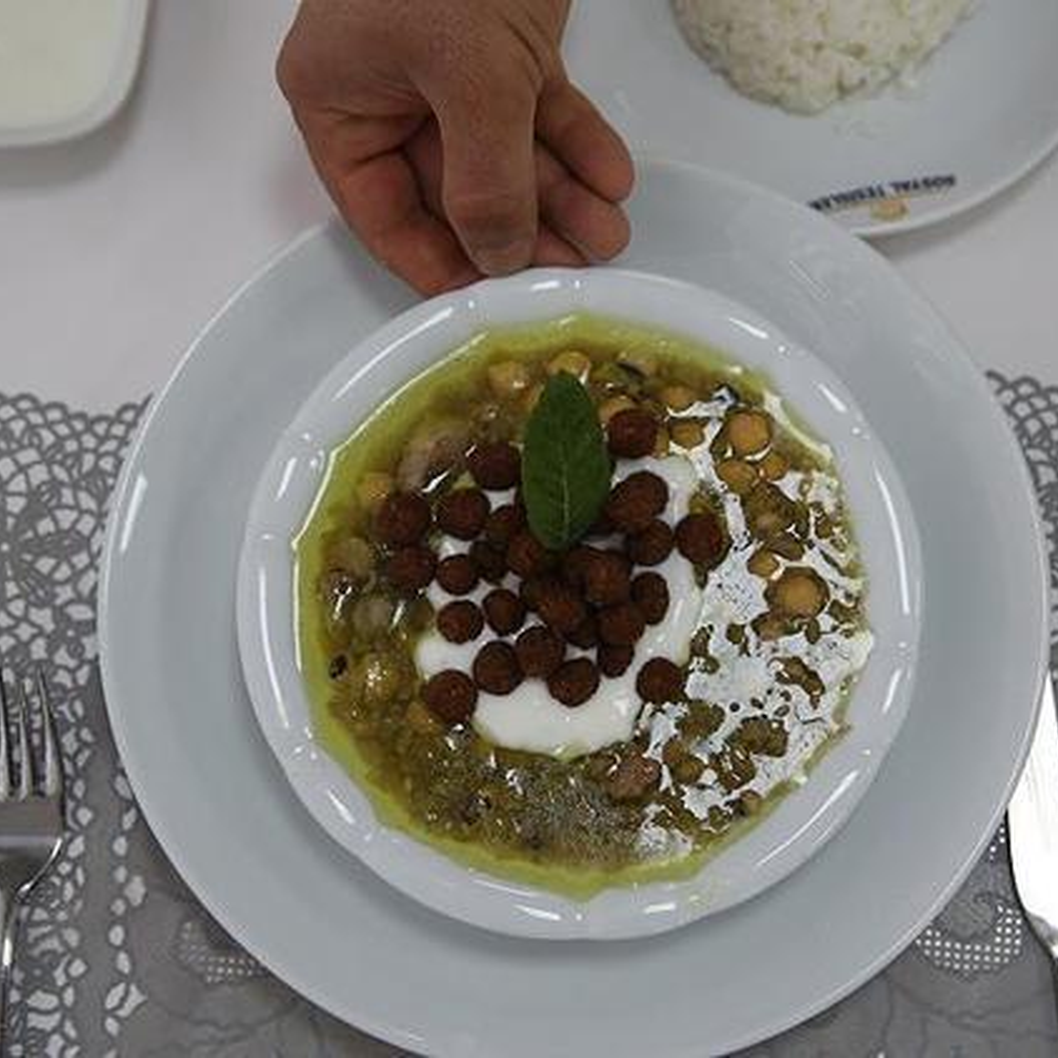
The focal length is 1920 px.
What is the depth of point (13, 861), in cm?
58.8
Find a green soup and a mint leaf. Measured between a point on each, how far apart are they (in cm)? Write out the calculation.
Green soup: at (733, 643), depth ≈ 56.9 cm
Mint leaf: at (562, 462), depth ≈ 52.8 cm
Difference across the image ≈ 7.3 cm
Depth difference = 56.9 - 52.8 = 4.1 cm
Straight-line distance = √(difference across the image² + depth difference²) = √(7.3² + 4.1²) = 8.4 cm
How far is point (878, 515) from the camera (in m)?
0.562
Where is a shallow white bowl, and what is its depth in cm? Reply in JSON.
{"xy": [392, 374], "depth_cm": 57.9}
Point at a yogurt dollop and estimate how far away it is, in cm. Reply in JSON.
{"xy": [612, 693], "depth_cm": 56.1}
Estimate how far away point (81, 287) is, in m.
0.641
